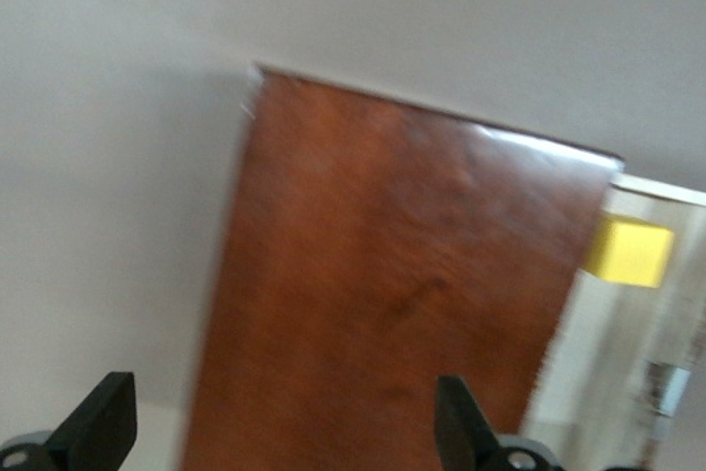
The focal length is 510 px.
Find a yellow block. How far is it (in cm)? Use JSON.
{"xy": [630, 251], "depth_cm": 40.5}
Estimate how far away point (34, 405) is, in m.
0.610
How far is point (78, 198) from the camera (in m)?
0.561
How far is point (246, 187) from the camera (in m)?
0.347
